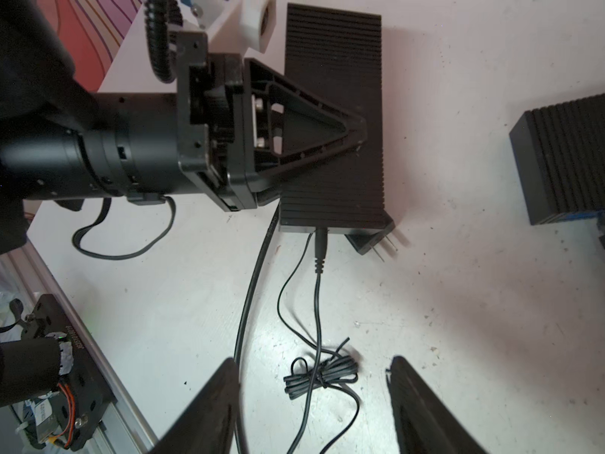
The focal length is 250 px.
pixel x=452, y=305 depth value (centimeters): 17.8
pixel x=45, y=334 depth (from camera) (centimeters): 35.1
front-most of pixel x=531, y=360, pixel x=191, y=106: pixel x=191, y=106
distance from camera to pixel x=263, y=16 (centimeters): 16.9
